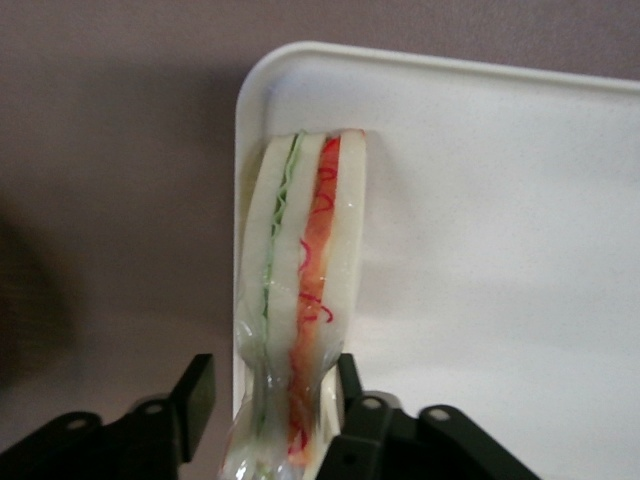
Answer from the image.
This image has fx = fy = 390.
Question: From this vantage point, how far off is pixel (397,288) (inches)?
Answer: It's 8.6 in away.

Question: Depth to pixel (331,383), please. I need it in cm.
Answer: Maybe 14.6 cm.

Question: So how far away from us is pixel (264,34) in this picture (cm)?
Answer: Its depth is about 17.5 cm.

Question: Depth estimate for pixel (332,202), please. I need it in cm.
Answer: About 16.6 cm from the camera.

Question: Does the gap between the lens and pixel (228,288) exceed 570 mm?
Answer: No.

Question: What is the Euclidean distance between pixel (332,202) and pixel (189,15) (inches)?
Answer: approx 4.3 in

